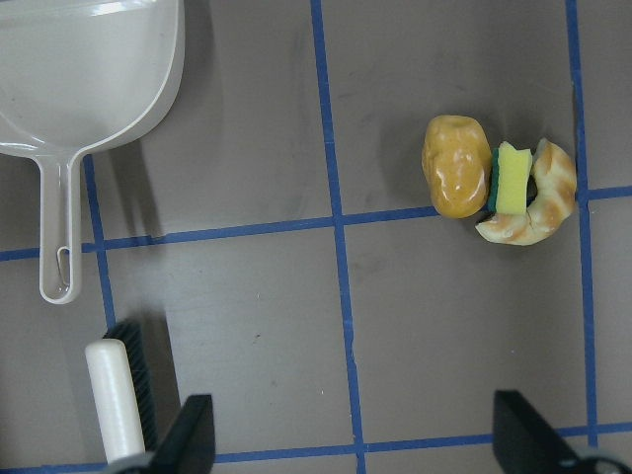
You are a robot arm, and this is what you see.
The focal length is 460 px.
The camera's distance to the surface at (246,388) comes out to 476 millimetres.
Measured point to point, the surface at (246,388) and the surface at (472,244) are 273 millimetres apart.
In the real scene, the surface at (264,177) and the surface at (29,16) are separated by 277 millimetres, point to point.
